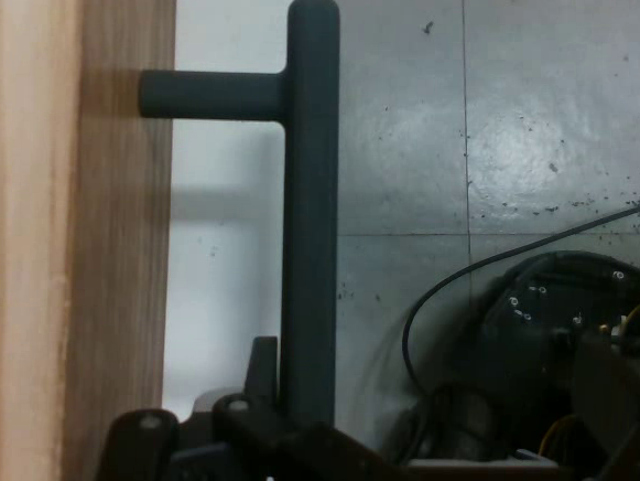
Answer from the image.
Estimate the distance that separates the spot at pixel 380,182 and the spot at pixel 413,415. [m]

Around 0.297 metres.

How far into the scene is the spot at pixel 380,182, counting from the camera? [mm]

Looks like 872 millimetres.

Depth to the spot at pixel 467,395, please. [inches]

It's roughly 27.3 inches from the lens.

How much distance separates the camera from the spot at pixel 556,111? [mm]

Close to 891 millimetres.

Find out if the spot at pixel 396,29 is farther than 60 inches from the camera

nope

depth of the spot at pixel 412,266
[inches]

Looks like 33.9 inches.

